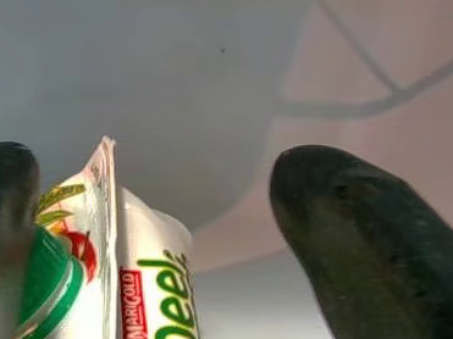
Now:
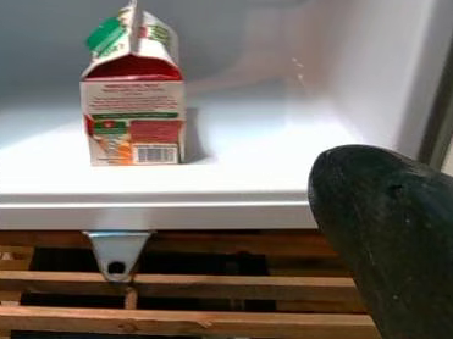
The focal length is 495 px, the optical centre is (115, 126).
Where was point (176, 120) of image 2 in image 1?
out of view
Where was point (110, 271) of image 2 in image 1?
out of view
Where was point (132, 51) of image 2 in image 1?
out of view
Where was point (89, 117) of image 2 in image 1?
out of view
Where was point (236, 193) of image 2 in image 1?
out of view
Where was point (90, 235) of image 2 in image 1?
out of view
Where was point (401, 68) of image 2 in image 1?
out of view
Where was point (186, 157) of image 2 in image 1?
out of view
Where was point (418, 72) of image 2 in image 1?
out of view
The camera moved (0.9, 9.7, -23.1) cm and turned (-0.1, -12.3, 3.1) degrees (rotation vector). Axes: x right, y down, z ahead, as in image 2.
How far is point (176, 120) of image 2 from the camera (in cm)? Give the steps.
Match in image 1: out of view, so can't triangulate
Estimated depth ≈ 33.1 cm
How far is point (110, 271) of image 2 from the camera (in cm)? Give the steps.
Match in image 1: out of view, so can't triangulate
Estimated depth ≈ 32.9 cm
